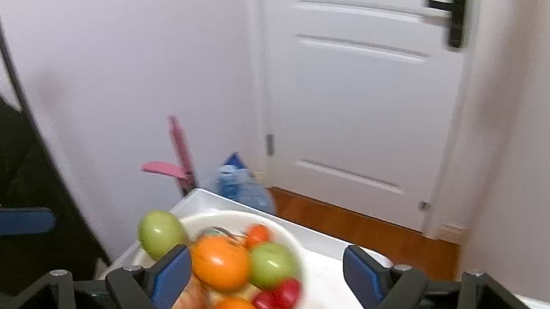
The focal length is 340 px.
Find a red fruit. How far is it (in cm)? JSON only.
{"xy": [286, 293], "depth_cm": 31.0}
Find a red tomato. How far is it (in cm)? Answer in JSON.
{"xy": [258, 233], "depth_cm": 38.4}
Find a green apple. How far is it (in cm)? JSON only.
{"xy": [161, 231], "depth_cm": 34.3}
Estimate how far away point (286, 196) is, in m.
1.631
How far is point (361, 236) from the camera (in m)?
1.396
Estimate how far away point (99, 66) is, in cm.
73.3
